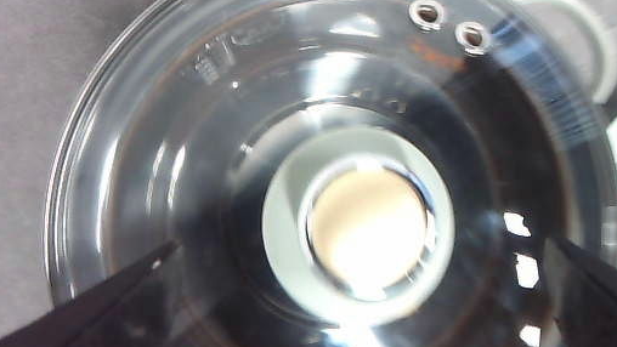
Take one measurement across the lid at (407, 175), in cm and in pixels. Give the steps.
True span ≈ 24.0 cm
Opposite edges: (52, 175), (613, 175)
Span in the image = 613 - 52 = 561 px
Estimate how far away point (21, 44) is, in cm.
36.3
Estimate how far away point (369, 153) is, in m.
0.188
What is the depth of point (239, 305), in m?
0.317
